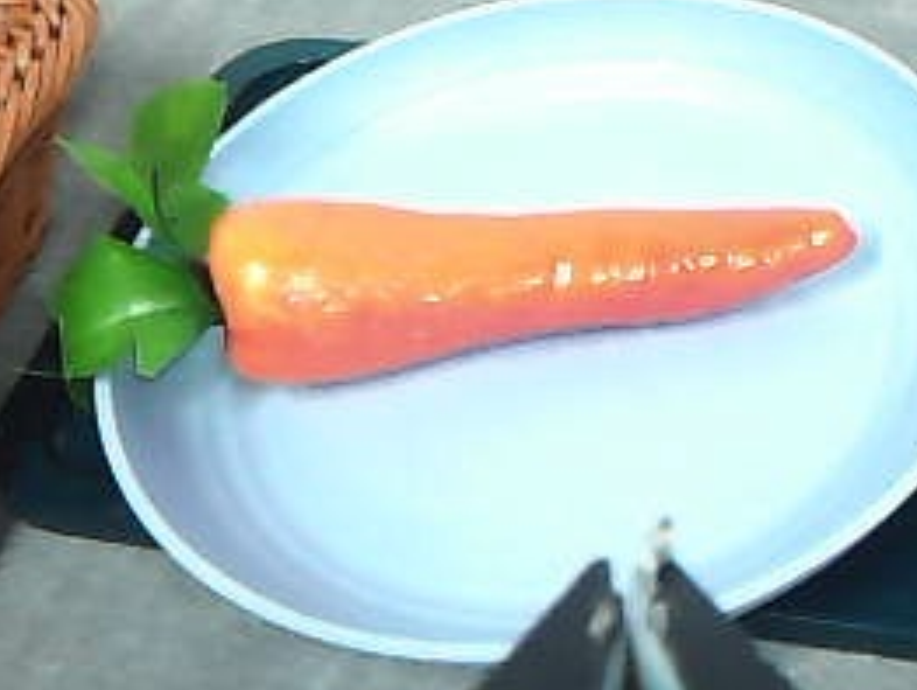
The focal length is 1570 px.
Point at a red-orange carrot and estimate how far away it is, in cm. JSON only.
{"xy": [334, 292], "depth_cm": 32.8}
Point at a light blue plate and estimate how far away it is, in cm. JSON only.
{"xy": [404, 513], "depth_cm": 33.1}
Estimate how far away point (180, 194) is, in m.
0.368
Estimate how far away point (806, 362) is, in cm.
34.2
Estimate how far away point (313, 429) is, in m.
0.348
